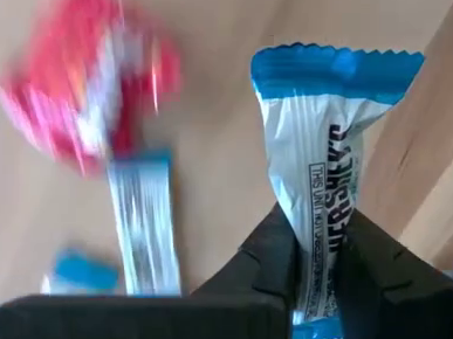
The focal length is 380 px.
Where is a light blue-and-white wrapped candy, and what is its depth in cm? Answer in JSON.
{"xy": [327, 165], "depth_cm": 8.4}
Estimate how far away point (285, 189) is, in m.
0.085
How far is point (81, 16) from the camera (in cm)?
17.2
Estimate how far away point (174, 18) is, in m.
0.180
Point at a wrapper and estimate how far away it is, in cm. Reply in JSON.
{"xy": [323, 221], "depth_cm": 8.5}
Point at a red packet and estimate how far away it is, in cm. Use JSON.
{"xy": [88, 77], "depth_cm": 17.0}
